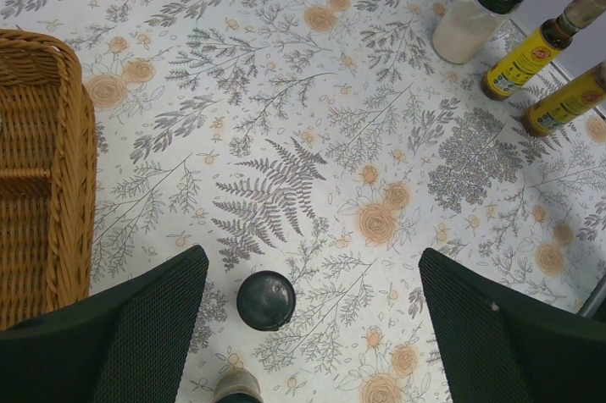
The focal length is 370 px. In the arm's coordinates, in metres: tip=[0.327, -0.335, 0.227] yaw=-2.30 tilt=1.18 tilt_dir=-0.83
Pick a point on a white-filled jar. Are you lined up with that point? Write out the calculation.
White-filled jar: pixel (469, 25)
Spot straight below the gripper: (278, 280)
Offset right in the picture ≈ 0.216 m
Offset up in the picture ≈ 0.300 m
Picture right, in the arm's axes = (cos(yaw), sin(yaw)) = (cos(-2.30), sin(-2.30)) = (-0.666, -0.746)
Picture up, in the arm's axes = (-sin(yaw), cos(yaw)) = (0.746, -0.666)
Move = offset right × picture right + offset up × picture up = 0.216 × (-0.666, -0.746) + 0.300 × (0.746, -0.666) = (0.080, -0.361) m
Target = tip + move = (0.327, -0.335) + (0.080, -0.361) = (0.407, -0.696) m
Length of the move = √(0.080² + (-0.361)²) = 0.370 m
Lined up (within 0.02 m)? 0.370 ≥ 0.02, so no
